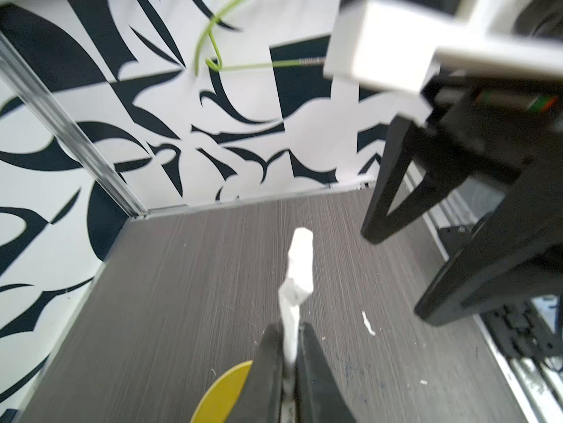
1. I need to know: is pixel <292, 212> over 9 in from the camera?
yep
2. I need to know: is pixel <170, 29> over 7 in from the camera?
yep
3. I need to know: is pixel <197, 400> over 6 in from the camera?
yep
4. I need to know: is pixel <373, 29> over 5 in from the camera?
nope
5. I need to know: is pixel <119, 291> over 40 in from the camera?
nope
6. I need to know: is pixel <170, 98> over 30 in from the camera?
nope
